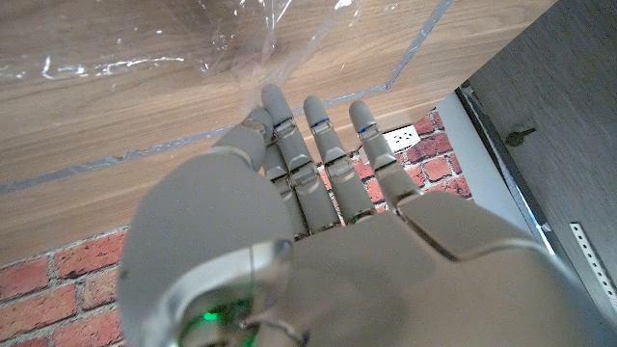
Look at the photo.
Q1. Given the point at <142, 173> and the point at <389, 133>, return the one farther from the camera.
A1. the point at <389, 133>

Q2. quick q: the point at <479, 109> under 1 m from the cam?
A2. nope

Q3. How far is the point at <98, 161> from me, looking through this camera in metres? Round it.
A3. 0.25 m

